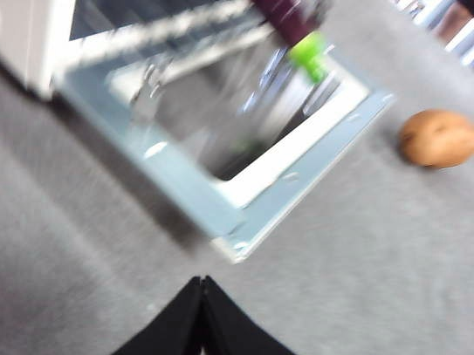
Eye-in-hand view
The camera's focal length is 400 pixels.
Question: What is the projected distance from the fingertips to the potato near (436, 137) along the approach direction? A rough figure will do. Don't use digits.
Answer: three hundred two millimetres

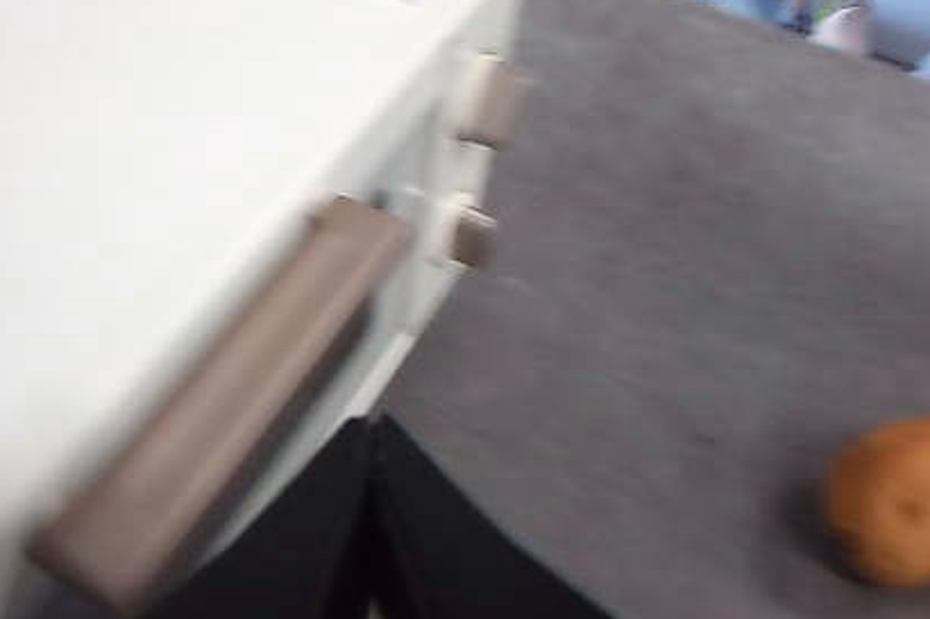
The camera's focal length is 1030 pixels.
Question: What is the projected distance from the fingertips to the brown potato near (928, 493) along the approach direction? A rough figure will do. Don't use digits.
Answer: two hundred forty-five millimetres

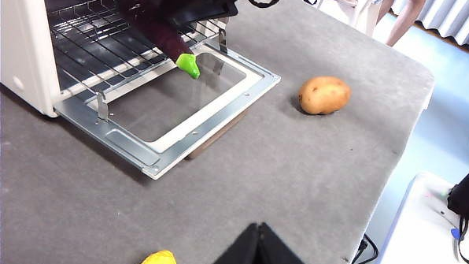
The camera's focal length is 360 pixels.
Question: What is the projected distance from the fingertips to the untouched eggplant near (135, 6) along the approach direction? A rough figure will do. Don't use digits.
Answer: three hundred ninety-one millimetres

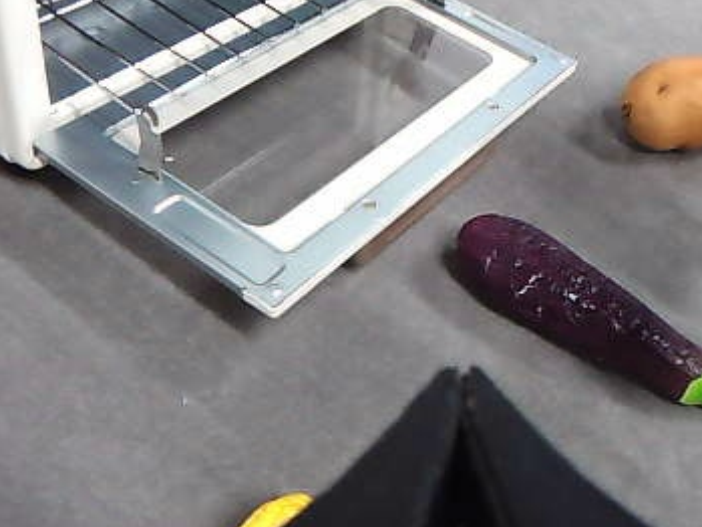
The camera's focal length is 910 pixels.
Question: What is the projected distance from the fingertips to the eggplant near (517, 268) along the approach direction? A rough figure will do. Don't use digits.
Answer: three hundred thirty-six millimetres

